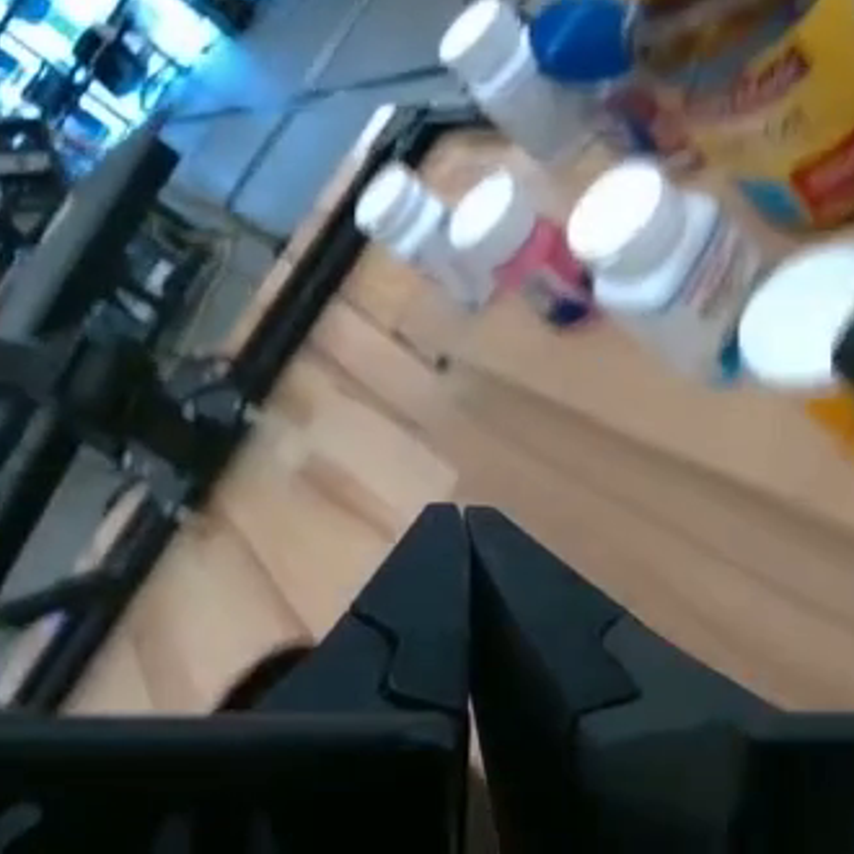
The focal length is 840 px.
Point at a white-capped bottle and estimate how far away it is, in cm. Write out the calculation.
Location: (674, 262)
Opposite edges: (626, 329), (721, 209)
Size in the image = √((721 − 626)² + (329 − 209)²) = 153 px
Physical size ≈ 5.3 cm
Depth = focal length × physical size ÷ size in the image = 840 × 5.3 ÷ 153 = 29.1 cm
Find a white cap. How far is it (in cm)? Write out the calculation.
Location: (806, 298)
Opposite edges: (772, 387), (832, 244)
Size in the image = √((832 − 772)² + (387 − 244)²) = 155 px
Physical size ≈ 4.6 cm
Depth = focal length × physical size ÷ size in the image = 840 × 4.6 ÷ 155 = 24.9 cm
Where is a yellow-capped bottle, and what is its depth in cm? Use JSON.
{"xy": [754, 27], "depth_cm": 26.9}
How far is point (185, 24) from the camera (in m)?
3.761
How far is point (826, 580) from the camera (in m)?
0.307
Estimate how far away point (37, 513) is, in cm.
110.9
